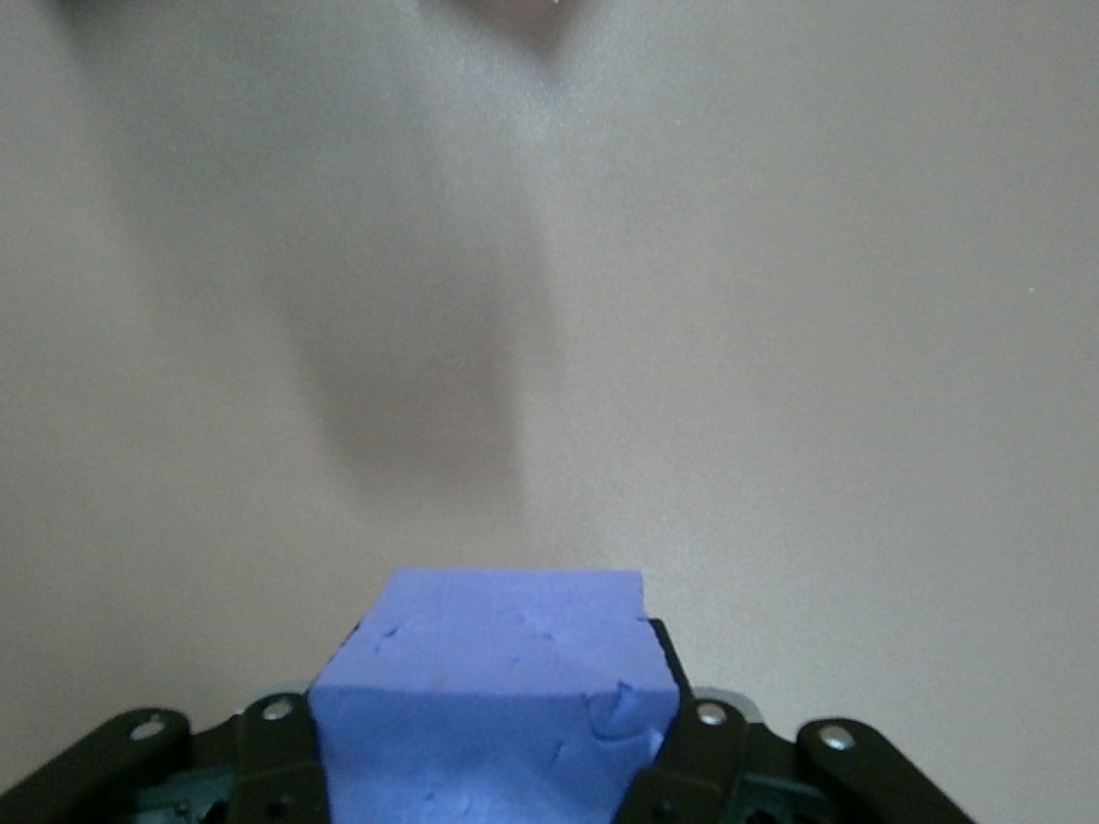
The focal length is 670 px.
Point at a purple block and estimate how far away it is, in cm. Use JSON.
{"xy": [498, 696], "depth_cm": 11.3}
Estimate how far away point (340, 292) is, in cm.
25.8
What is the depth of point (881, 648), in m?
0.293
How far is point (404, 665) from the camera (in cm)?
12.1
